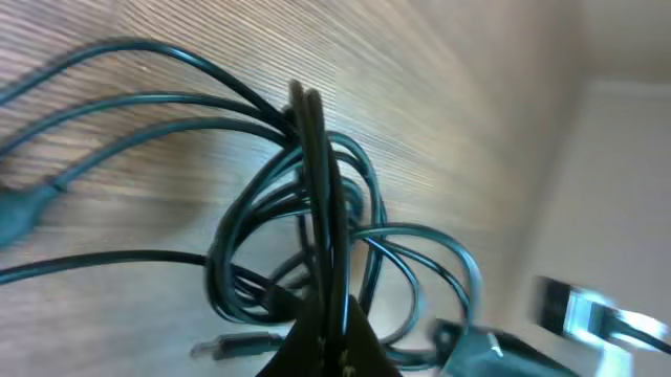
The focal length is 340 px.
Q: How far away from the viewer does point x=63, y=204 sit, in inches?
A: I'd say 4.8 inches.
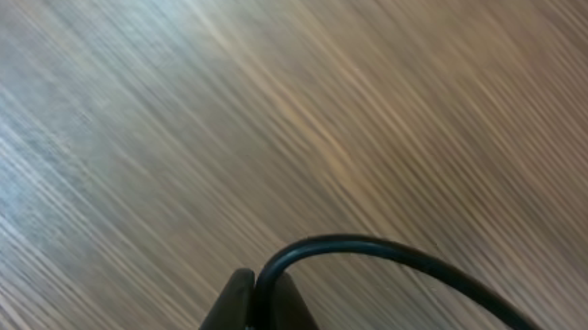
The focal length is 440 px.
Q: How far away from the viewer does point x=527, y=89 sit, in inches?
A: I'd say 6.5 inches.
